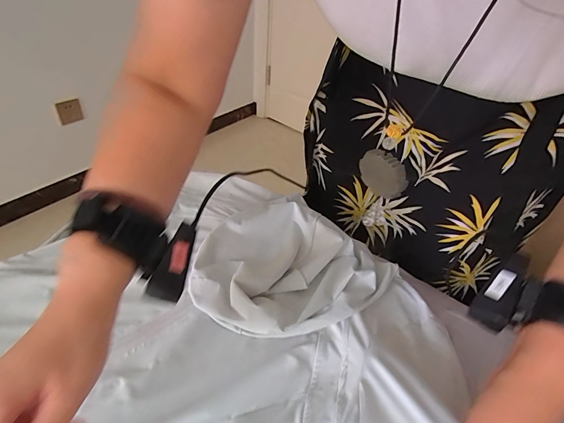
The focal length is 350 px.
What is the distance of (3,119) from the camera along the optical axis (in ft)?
3.724

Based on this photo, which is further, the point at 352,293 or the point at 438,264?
the point at 438,264

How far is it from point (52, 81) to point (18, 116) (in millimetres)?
179

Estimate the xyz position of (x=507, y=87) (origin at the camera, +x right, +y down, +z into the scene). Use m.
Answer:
(0.174, -0.095, 0.269)

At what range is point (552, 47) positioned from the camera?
0.736ft

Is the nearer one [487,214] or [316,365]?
[316,365]

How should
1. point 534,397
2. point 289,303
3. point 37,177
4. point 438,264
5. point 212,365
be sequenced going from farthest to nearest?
point 37,177 > point 438,264 > point 289,303 > point 212,365 > point 534,397

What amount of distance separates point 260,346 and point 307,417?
91 millimetres

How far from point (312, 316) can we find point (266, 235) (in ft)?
0.495

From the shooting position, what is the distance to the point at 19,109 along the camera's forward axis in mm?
1171

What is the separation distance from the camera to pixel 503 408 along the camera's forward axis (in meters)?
0.253

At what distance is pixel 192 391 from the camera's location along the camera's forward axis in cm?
34.6

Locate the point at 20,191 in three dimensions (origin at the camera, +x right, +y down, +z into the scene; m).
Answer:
(-0.991, -0.075, 1.325)

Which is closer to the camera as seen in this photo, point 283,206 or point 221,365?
point 221,365

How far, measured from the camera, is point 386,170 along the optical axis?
9.30 inches

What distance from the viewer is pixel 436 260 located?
55.4 centimetres

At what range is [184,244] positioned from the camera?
0.307m

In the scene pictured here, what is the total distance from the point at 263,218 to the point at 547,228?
0.439 meters

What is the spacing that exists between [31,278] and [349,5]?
0.444 meters

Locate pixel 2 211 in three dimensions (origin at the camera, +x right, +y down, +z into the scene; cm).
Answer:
(-103.9, -0.1, 129.5)

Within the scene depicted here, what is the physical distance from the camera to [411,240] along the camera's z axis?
577 millimetres

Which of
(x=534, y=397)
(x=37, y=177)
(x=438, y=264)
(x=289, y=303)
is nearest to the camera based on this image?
(x=534, y=397)

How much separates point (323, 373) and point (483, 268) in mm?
352
